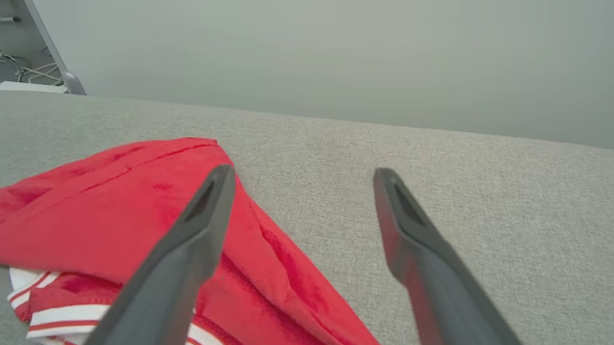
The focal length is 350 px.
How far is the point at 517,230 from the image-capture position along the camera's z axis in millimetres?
298

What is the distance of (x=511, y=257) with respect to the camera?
279mm

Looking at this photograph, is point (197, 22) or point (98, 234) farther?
point (197, 22)

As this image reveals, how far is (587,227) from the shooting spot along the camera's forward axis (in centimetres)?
30.2

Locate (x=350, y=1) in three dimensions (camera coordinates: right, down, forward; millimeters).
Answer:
(65, -254, 502)

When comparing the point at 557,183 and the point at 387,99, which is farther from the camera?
the point at 387,99

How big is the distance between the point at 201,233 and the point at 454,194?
0.967 feet

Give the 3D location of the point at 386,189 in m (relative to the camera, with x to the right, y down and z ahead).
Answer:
(0.022, 0.005, 0.096)

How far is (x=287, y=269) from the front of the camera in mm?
239

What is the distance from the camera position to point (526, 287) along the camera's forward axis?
262 millimetres

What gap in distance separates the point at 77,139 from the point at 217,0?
324 mm

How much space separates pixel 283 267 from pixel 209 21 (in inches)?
20.03

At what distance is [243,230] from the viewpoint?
0.846 ft

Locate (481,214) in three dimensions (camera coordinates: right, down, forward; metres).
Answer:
(0.150, 0.036, 0.310)

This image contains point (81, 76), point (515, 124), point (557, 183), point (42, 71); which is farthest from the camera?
point (42, 71)

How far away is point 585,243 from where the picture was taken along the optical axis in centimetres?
29.0

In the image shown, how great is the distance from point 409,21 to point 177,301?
524 millimetres

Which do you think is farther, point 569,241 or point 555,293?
point 569,241

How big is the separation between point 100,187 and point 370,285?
0.241 m

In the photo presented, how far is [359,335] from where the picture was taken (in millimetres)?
204

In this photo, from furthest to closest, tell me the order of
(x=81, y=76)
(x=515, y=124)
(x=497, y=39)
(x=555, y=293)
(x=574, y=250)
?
(x=81, y=76) → (x=515, y=124) → (x=497, y=39) → (x=574, y=250) → (x=555, y=293)

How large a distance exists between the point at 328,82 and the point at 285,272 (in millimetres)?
441

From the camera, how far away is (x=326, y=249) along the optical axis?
28.3 centimetres
